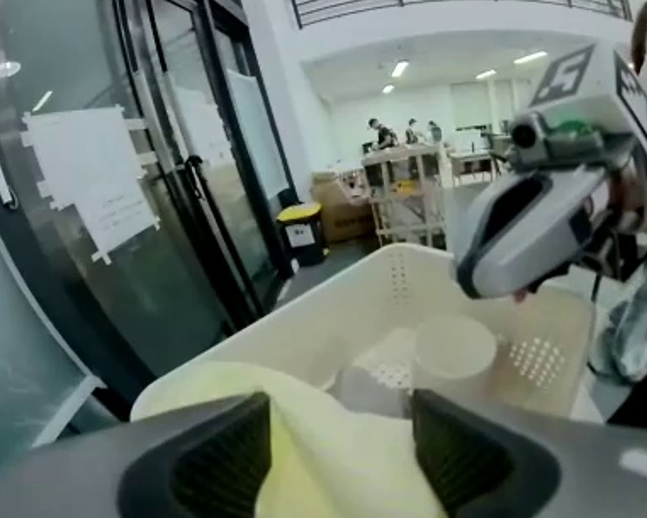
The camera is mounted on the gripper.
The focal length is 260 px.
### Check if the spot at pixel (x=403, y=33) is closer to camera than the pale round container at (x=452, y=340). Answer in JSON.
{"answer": false}

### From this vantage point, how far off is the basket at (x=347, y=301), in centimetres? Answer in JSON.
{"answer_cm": 32.0}

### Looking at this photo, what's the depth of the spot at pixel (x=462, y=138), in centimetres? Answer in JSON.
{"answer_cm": 426.7}

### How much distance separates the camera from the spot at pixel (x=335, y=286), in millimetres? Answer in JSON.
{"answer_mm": 306}

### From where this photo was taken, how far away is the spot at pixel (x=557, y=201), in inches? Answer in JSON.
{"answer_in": 4.1}

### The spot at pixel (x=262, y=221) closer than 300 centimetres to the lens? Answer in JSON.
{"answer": true}

